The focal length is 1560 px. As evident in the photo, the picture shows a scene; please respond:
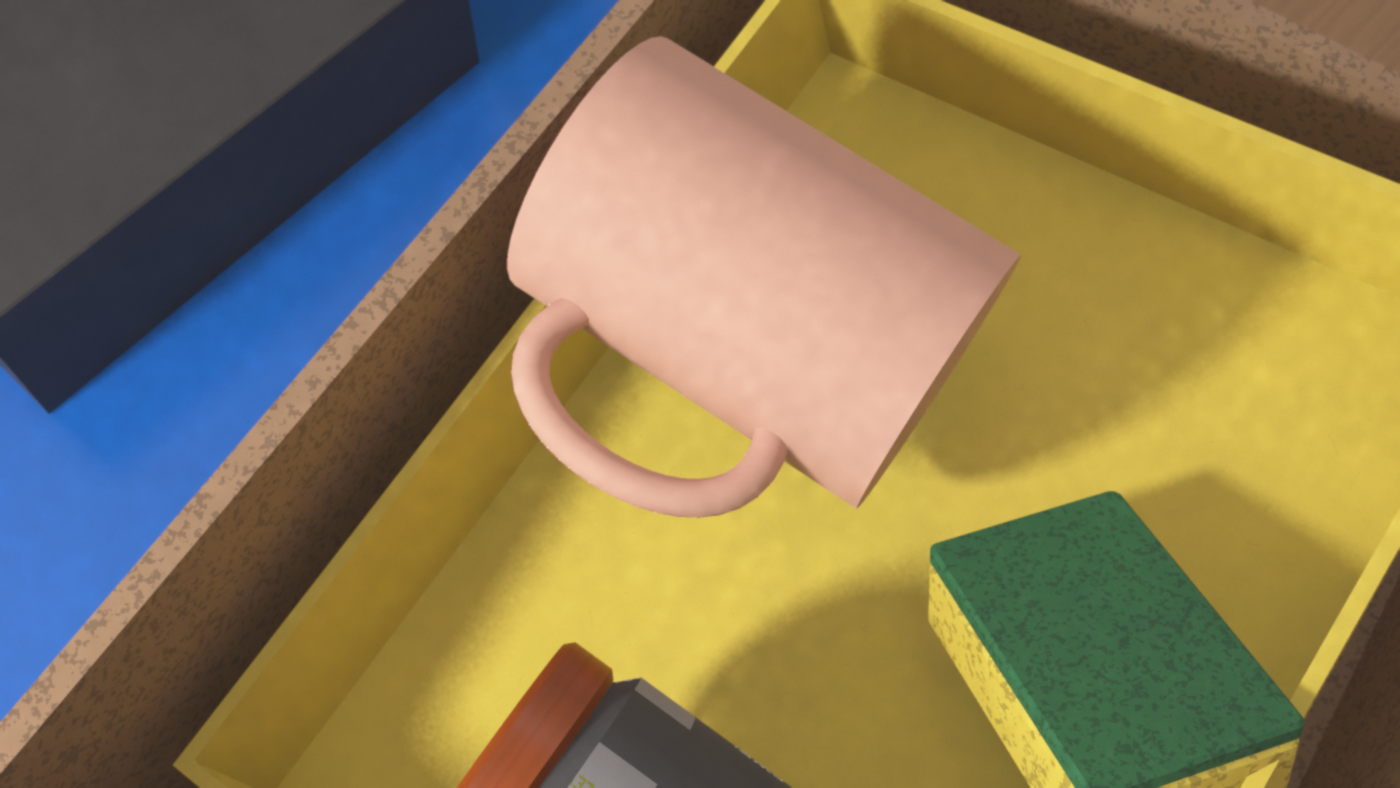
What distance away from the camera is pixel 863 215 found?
39.1cm

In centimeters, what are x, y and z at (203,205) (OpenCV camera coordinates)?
(-16.7, -6.3, 52.6)

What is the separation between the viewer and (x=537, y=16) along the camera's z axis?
0.61 meters

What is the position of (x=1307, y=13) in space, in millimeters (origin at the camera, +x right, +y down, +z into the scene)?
(599, -375, 1538)

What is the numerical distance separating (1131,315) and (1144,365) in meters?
0.02

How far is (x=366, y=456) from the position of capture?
45.6 cm

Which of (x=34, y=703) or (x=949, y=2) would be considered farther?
(x=949, y=2)

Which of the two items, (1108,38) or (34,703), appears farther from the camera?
(1108,38)

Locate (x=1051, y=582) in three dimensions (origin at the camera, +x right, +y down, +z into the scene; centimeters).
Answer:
(8.9, 4.8, 39.3)

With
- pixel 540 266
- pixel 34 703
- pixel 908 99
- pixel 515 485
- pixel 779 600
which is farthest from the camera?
pixel 908 99

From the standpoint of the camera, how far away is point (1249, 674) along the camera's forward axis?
1.202 feet

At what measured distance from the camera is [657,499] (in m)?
0.40

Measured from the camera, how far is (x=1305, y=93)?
474 millimetres

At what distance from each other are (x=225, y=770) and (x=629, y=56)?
22.4cm

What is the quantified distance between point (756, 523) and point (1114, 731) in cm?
13.8

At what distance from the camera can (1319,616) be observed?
1.370 feet

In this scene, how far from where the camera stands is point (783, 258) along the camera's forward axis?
0.39 meters

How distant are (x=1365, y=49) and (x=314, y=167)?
1.27 metres

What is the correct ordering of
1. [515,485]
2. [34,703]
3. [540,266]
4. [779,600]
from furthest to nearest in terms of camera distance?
[515,485] → [779,600] → [540,266] → [34,703]

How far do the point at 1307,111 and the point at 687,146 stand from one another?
0.21 meters

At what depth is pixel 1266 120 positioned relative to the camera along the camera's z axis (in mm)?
492

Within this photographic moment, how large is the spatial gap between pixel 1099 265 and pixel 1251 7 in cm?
8.9
